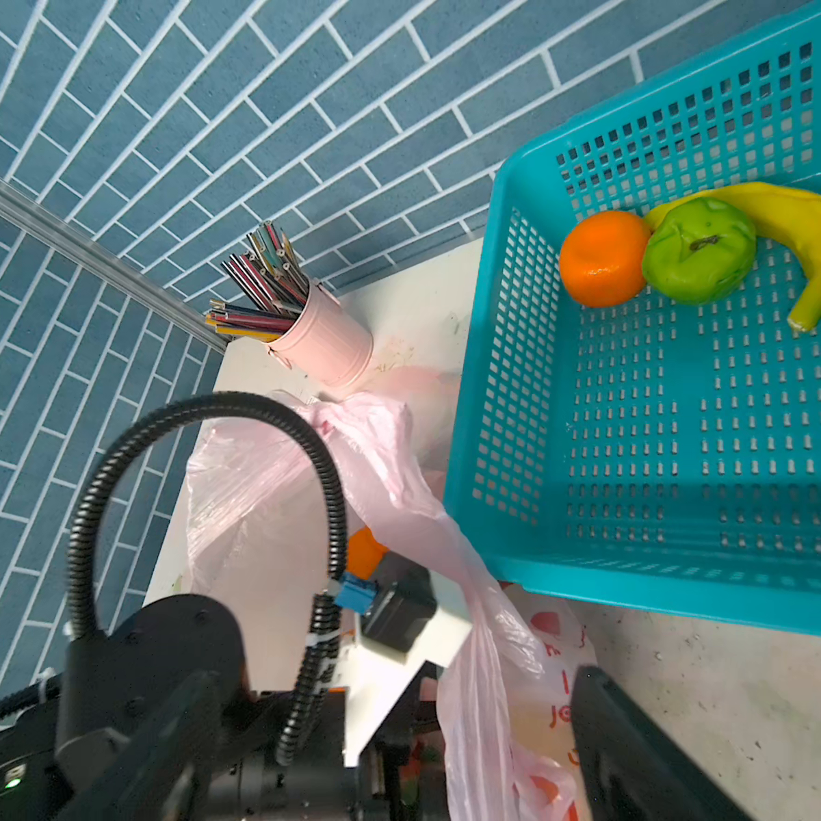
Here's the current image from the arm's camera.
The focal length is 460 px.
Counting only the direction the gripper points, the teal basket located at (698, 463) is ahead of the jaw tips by 8.6 in.
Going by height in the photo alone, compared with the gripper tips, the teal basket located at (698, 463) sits higher.
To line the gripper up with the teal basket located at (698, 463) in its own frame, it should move 8.8 in to the right and 3.1 in down.
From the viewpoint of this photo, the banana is 12.6 in away.
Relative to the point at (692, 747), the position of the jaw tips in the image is higher.
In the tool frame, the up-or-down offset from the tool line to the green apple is 1.6 in up.
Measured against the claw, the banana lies right.
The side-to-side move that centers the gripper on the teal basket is 8.8 in to the right.
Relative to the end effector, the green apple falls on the right.
